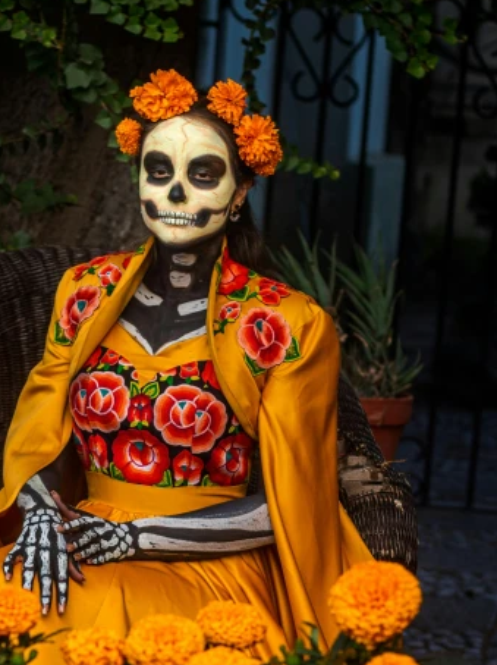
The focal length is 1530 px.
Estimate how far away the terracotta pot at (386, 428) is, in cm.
485.9
